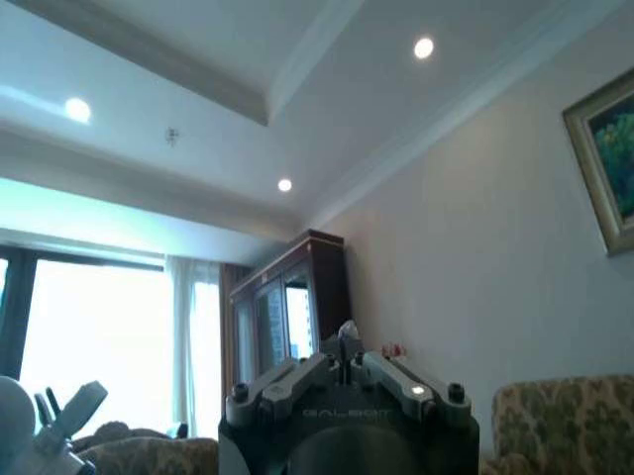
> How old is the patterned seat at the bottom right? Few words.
Can't tell from a photo.
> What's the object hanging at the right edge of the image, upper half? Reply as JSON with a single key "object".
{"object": "framed picture"}
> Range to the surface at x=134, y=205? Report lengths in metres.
2.63
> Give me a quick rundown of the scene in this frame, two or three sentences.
It's an indoor room seen from low down and looking up, with a pale ceiling, recessed lights and bright windows on the left. There's a dark wood cabinet with glass doors by the wall and patterned upholstered seating along the bottom. Parts of a robot, dark with grey pieces, stick up into the bottom of the view.
